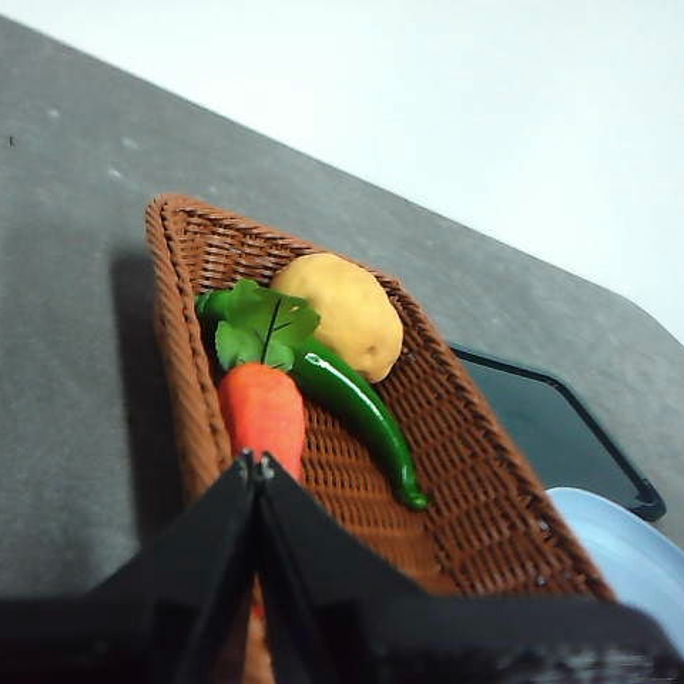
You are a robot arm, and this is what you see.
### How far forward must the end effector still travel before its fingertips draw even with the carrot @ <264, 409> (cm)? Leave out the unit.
14.0

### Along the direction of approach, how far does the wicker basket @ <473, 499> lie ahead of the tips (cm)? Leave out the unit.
17.2

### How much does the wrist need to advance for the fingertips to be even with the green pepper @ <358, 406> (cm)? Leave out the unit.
20.7

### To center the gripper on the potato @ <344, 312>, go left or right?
right

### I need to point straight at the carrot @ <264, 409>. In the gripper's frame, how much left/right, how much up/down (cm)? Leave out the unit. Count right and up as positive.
(0.4, -5.5)

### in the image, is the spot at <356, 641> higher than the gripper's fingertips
no

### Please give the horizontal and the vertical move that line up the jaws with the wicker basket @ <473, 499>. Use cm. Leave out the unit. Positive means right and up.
(11.3, -12.2)

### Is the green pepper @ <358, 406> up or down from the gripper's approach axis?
down

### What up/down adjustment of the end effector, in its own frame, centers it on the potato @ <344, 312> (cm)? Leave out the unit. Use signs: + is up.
-4.1

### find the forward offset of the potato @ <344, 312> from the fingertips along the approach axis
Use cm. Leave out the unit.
23.6

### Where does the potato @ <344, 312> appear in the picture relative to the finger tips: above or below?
above

